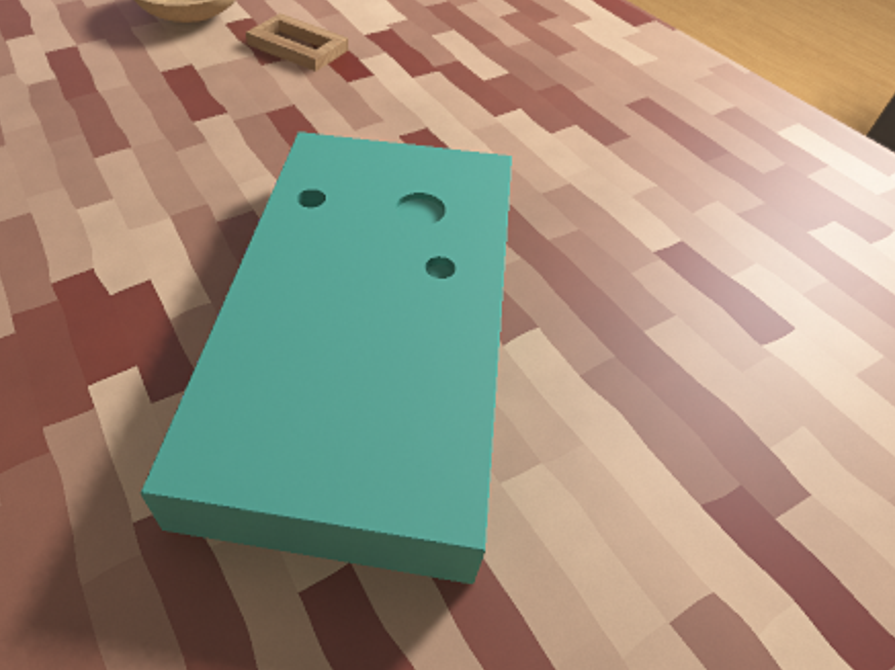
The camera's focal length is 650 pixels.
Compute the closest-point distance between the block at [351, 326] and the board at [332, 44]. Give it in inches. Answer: 4.5
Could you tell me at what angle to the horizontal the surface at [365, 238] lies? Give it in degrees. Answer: 0
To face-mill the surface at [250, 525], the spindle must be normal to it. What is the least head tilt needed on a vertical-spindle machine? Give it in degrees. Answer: 90
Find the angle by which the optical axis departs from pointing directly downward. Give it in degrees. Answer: 40
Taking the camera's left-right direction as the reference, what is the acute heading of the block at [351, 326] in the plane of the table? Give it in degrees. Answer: 84
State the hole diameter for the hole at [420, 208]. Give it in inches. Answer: 0.9
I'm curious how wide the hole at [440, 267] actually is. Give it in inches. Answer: 0.5
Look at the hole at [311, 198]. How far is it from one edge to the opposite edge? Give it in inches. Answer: 0.5
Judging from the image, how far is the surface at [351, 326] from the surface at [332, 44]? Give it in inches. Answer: 10.5
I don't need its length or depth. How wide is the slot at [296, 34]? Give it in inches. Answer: 0.7
